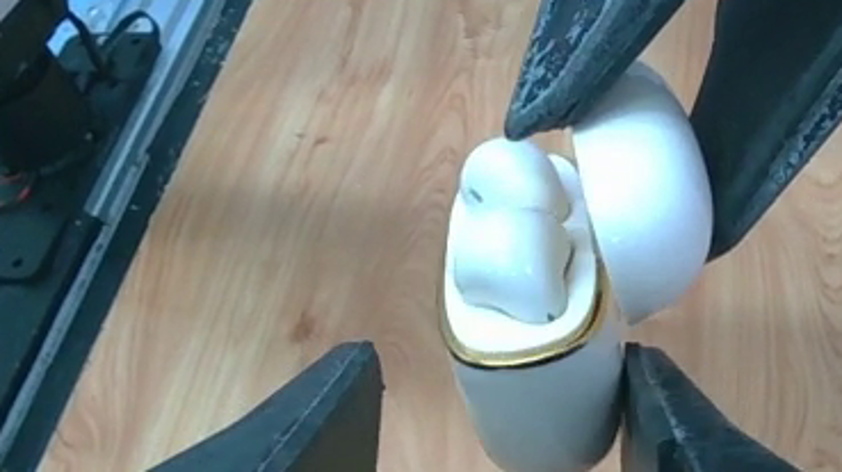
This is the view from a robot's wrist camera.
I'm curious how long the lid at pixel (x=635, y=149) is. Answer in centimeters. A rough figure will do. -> 3 cm.
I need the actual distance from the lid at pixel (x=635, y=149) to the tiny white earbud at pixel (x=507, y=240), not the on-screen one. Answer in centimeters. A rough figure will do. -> 2 cm.
